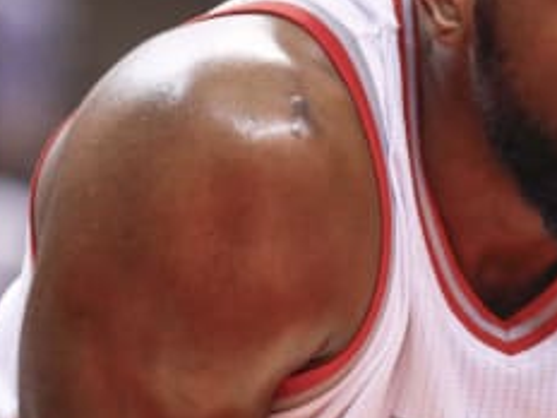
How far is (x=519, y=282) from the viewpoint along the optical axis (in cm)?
597

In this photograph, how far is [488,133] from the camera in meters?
5.65

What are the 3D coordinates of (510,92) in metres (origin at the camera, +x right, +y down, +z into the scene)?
(0.23, -0.12, 5.53)

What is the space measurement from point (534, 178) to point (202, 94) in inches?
18.7

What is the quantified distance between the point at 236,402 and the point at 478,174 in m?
0.53

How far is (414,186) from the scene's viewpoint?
568 cm

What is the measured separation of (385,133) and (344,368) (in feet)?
0.83

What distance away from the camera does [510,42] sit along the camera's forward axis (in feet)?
18.0

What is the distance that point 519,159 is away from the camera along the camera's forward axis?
18.4 ft

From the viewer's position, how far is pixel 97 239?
5262mm

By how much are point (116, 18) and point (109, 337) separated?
10.4 m

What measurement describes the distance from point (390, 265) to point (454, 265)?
22 centimetres

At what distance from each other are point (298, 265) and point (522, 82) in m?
0.36

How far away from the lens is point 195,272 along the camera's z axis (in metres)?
5.20

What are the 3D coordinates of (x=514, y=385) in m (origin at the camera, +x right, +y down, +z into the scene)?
(0.25, 0.18, 5.83)

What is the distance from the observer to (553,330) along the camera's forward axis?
19.4 feet

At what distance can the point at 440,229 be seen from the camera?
5745mm

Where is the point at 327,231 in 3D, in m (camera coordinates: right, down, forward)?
(0.05, 0.02, 5.35)
